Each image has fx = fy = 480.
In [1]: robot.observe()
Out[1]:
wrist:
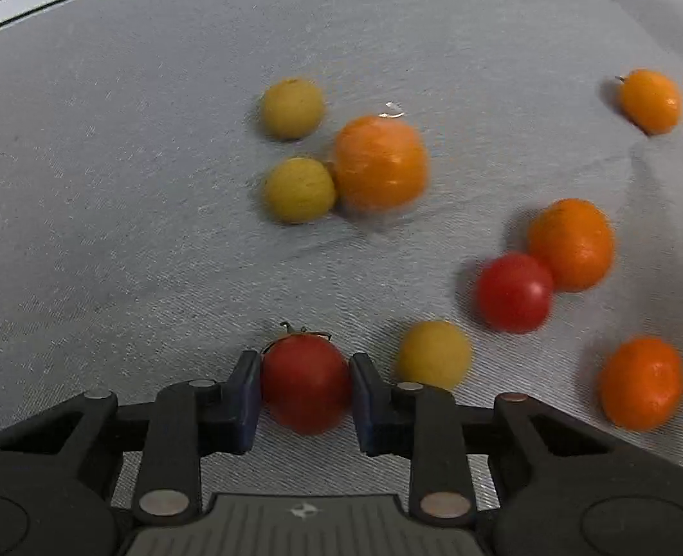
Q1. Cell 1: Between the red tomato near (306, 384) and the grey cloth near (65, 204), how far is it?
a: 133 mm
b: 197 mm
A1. a

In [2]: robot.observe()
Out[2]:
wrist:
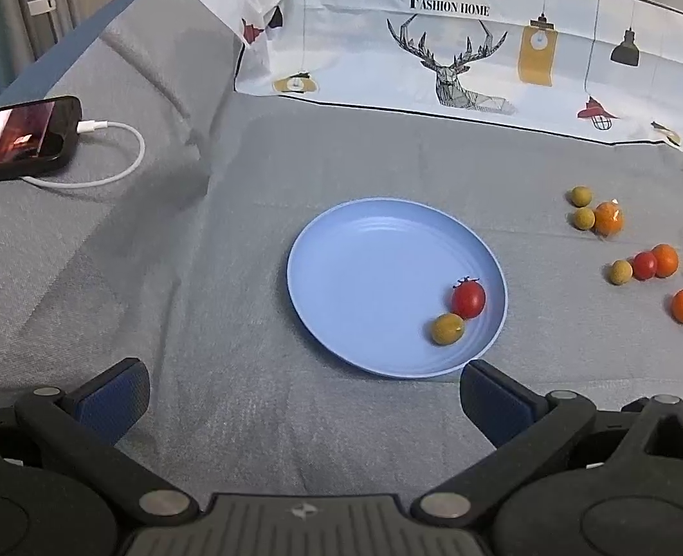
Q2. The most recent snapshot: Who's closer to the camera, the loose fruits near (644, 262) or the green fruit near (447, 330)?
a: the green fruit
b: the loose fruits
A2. a

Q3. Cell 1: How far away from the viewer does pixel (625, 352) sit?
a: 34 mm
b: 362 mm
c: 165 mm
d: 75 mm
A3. c

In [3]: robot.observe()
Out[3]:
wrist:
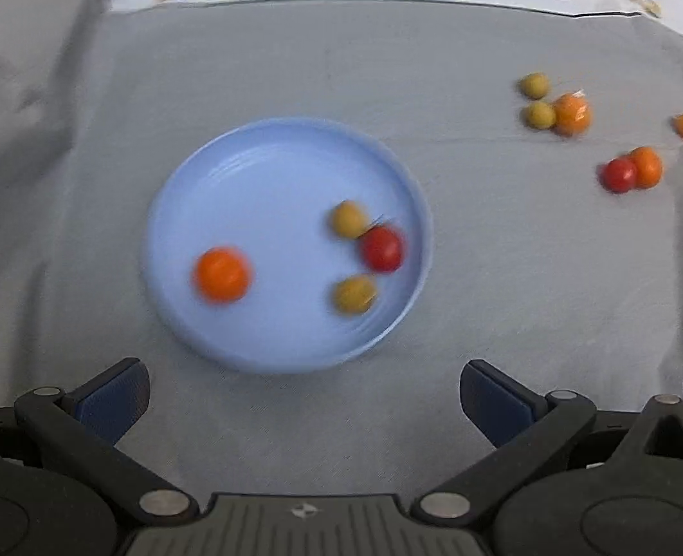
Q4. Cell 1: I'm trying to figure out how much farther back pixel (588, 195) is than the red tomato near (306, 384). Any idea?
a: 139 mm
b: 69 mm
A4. b

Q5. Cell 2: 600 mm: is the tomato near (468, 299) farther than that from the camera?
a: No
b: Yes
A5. a

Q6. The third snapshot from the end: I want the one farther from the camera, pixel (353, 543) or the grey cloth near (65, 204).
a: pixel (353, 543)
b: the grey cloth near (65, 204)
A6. b

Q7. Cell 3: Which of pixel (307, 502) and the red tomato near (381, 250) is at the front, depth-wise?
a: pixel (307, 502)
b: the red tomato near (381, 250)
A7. a

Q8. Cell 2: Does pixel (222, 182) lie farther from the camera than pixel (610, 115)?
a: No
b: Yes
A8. a

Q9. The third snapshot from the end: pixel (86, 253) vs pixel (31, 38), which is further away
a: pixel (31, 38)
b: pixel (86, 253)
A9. a

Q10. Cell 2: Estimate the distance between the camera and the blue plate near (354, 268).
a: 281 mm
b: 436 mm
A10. b

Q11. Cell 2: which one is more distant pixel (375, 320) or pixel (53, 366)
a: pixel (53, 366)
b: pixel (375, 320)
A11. b

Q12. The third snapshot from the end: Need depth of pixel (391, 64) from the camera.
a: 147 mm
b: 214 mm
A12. b

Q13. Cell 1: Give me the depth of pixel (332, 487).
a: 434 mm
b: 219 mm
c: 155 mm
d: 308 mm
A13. c

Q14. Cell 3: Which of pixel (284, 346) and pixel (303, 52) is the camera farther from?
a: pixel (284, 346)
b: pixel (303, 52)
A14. b

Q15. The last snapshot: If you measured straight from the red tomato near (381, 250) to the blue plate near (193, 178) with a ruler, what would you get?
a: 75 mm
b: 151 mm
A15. b

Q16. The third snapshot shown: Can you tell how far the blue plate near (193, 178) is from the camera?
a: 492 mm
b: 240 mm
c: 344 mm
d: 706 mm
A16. c

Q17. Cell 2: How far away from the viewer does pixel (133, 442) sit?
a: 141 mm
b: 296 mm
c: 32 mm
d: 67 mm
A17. b

